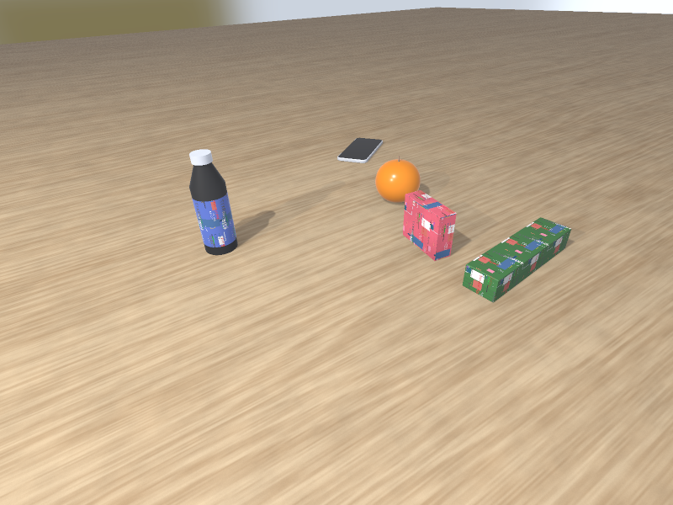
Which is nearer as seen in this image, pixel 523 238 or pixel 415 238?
pixel 523 238

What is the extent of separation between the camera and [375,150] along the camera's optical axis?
3.261ft

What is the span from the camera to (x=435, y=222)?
1.889 ft

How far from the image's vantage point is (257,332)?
1.622ft

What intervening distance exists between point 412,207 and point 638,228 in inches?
15.02

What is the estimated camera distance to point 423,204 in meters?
0.595

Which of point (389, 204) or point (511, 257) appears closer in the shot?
point (511, 257)

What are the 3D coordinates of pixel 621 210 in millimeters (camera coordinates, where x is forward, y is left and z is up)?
(711, -502, 73)

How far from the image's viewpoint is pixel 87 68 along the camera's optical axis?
2.275 metres

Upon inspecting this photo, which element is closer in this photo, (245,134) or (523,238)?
(523,238)

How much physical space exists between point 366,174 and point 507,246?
39.8 centimetres

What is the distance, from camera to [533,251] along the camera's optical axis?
1.813 ft

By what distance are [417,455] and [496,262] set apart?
28.1 centimetres

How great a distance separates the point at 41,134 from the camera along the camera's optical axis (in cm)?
123.2

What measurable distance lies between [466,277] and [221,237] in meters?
0.366

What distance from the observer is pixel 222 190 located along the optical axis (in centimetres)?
59.5

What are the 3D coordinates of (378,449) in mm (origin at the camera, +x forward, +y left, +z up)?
(365, -38, -178)
